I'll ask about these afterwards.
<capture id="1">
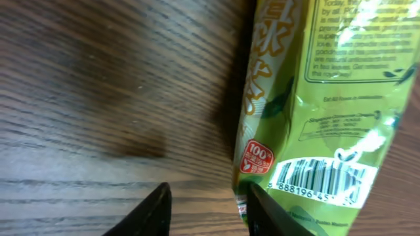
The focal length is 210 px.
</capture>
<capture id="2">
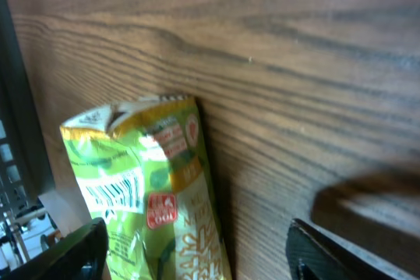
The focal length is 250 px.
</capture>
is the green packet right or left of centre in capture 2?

left

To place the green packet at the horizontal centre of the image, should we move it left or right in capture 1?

left

